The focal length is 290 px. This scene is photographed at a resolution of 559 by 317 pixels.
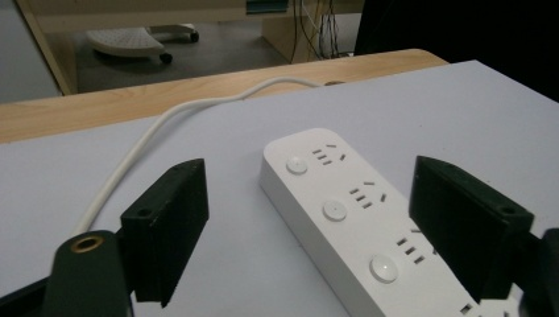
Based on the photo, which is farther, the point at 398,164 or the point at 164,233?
the point at 398,164

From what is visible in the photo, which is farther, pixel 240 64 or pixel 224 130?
pixel 240 64

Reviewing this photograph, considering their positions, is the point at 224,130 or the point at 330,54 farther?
the point at 330,54

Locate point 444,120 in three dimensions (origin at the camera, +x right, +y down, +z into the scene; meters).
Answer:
(0.183, -0.042, 0.315)

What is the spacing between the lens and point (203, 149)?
0.24 m

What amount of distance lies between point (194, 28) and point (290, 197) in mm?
1866

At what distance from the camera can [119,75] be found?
142.3cm

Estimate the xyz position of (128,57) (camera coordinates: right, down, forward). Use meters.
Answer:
(-0.826, -0.552, 1.552)

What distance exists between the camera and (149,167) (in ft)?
0.74

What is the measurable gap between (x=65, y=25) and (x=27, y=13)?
0.325 feet

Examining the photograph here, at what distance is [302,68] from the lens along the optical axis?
410 millimetres

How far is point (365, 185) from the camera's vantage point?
0.19 m

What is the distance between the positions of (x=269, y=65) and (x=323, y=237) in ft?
5.17

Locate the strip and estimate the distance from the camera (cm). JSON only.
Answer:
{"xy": [356, 218], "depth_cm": 17.3}

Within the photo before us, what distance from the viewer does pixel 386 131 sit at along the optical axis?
0.29 meters

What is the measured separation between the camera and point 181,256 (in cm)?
7.8

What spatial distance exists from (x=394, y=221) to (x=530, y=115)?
11.88 inches

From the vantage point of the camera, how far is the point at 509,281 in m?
0.07
